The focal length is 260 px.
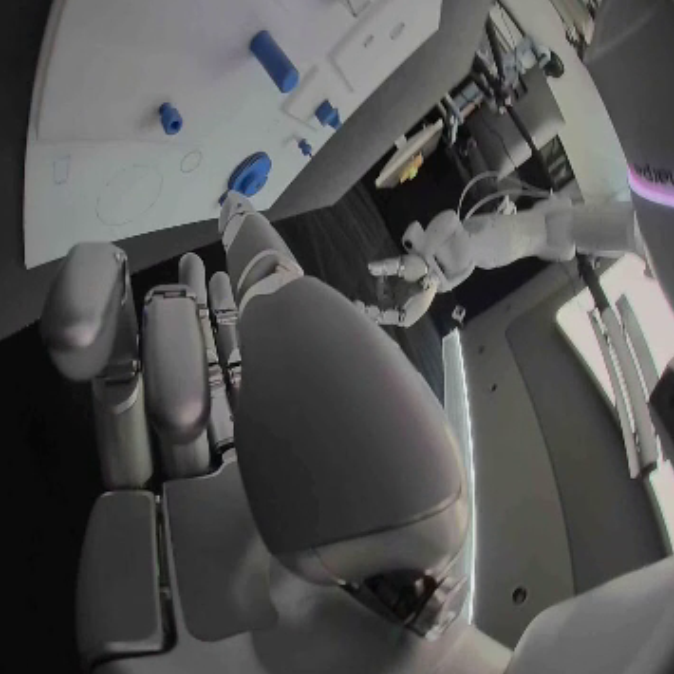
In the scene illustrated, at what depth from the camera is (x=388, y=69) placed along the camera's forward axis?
0.28 m

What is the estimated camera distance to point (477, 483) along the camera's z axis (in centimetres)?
160.6

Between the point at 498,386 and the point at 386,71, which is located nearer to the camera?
the point at 386,71

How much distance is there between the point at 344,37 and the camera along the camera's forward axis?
0.577 ft

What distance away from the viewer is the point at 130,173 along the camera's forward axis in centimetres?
13.2

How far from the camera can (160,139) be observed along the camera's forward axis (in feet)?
0.42

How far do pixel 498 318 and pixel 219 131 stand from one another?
2935mm

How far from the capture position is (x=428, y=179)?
2.09 metres

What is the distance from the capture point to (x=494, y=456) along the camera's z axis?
1.64 m

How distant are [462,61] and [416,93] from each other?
171 millimetres

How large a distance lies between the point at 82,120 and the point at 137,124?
0.04m

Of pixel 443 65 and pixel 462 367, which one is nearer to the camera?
pixel 443 65

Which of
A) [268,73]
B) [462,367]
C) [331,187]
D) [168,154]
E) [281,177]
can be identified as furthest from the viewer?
[462,367]

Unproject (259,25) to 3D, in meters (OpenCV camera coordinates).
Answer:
(-0.046, -0.168, 0.113)

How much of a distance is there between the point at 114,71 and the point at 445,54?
549 millimetres

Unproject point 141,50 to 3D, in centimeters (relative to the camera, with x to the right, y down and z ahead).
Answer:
(-9.6, -11.7, 6.8)

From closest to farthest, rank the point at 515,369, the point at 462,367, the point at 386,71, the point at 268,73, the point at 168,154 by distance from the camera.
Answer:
1. the point at 268,73
2. the point at 168,154
3. the point at 386,71
4. the point at 515,369
5. the point at 462,367

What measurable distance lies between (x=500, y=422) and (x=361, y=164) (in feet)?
6.24

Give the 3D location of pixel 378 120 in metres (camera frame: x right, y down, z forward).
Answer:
(0.099, -0.352, 0.447)

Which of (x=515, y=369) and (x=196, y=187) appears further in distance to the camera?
(x=515, y=369)

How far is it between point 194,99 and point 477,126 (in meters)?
1.61

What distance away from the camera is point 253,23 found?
109mm

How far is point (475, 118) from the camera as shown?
1.15m
